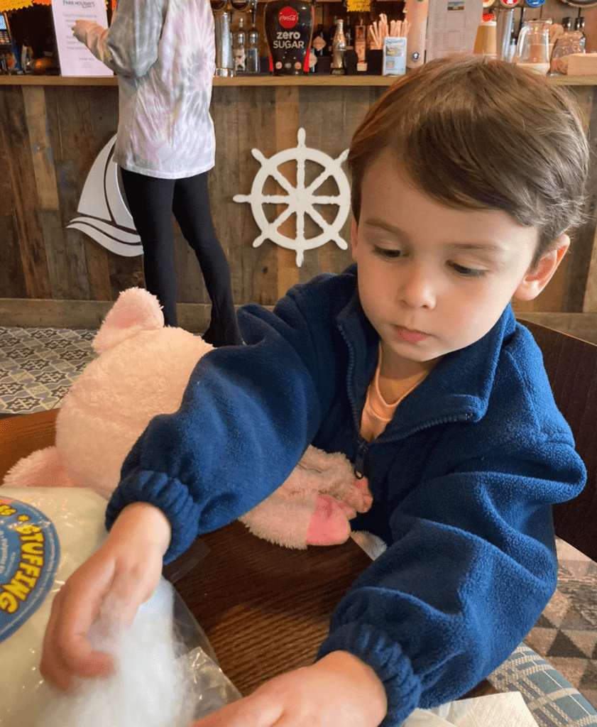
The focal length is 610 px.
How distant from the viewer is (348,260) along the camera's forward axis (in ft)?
8.32

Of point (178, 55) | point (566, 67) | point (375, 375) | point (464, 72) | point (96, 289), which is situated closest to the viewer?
point (464, 72)

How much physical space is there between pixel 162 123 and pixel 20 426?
1435mm

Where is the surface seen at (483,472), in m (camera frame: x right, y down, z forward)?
(0.16, 0.09, 0.53)

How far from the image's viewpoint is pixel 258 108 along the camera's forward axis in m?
2.32

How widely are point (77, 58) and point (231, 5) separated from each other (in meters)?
0.77

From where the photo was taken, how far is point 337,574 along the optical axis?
56 cm

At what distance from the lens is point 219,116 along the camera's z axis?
7.68 feet

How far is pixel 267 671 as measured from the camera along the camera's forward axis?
0.46 meters

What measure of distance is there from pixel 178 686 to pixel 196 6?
6.42 feet

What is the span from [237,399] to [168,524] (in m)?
0.15

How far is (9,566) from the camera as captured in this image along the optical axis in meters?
0.40

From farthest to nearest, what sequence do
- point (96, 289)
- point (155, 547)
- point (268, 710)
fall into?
point (96, 289)
point (155, 547)
point (268, 710)

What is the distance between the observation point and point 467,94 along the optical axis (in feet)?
1.71

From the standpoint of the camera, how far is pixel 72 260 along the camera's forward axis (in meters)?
2.62

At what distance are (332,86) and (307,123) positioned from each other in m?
0.16

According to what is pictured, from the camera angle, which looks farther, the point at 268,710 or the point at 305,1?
the point at 305,1

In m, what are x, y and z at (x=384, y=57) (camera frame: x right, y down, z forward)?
(0.32, -1.13, 2.25)

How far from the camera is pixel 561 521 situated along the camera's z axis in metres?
0.69

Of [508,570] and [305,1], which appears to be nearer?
[508,570]

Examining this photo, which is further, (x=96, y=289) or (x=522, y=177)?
(x=96, y=289)

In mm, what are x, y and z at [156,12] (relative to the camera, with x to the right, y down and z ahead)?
(-413, -1021, 1770)

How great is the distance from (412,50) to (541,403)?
2208 millimetres
